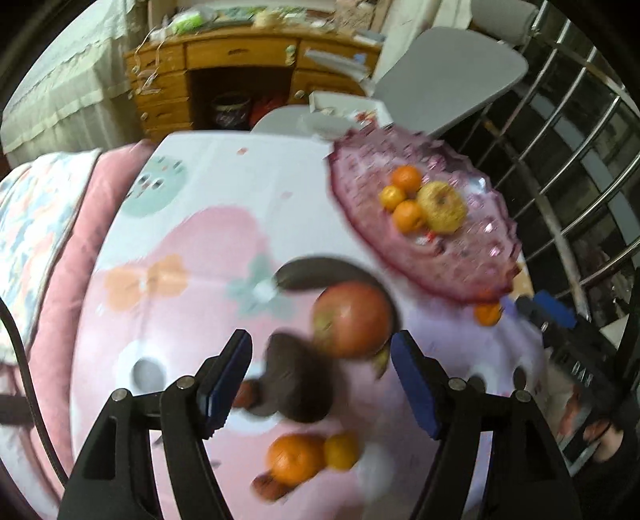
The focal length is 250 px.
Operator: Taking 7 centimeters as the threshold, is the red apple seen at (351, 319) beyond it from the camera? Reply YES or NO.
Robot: YES
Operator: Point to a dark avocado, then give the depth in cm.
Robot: (298, 379), 16.5 centimeters
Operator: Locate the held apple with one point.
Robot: I'd need a view that shows the held apple, and this one doesn't.
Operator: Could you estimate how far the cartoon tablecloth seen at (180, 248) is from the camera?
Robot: Approximately 24.5 centimeters.
